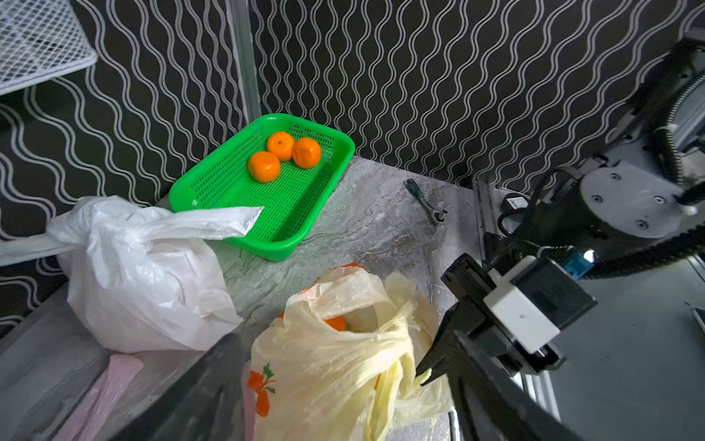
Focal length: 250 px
[INFO] fingertip distance (the white bag at column 150, row 299): 0.29 meters
